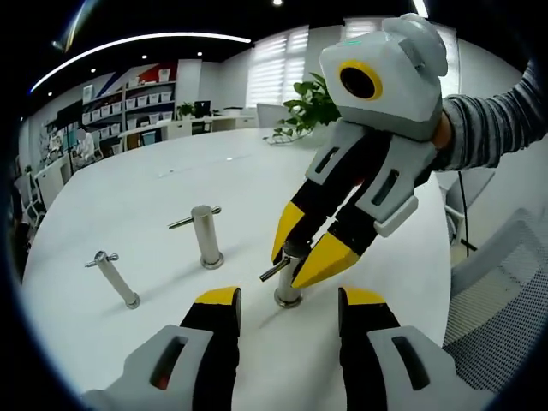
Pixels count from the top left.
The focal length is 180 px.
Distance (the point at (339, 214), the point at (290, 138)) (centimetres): 80.1
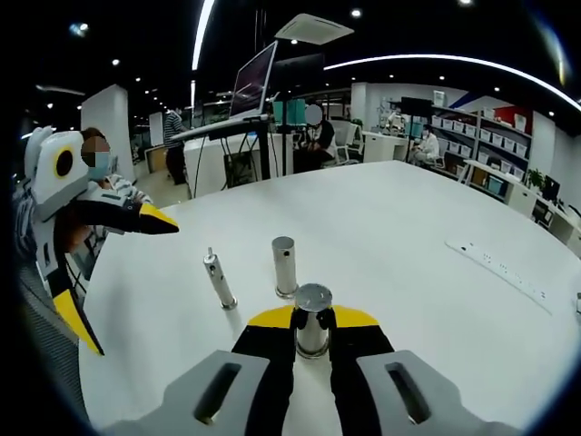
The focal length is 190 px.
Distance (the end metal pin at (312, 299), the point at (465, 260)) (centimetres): 28.0
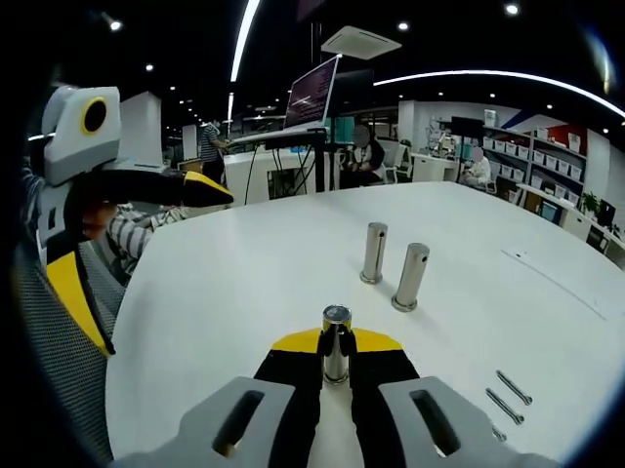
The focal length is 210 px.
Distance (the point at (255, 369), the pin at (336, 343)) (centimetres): 7.5
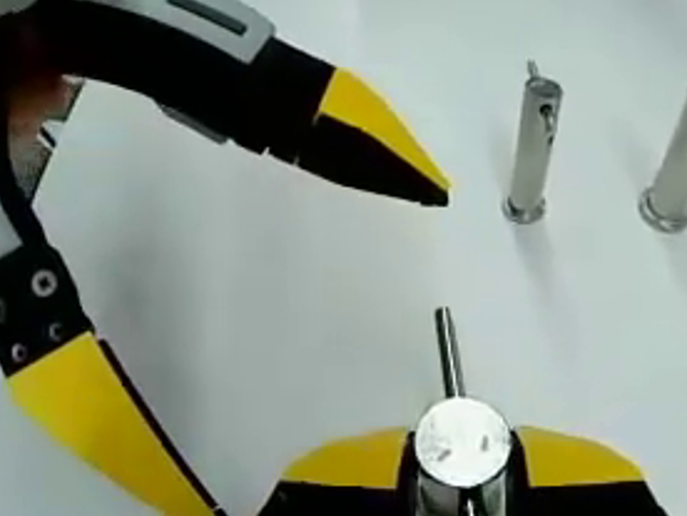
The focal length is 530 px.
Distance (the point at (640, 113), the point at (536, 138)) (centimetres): 11.3
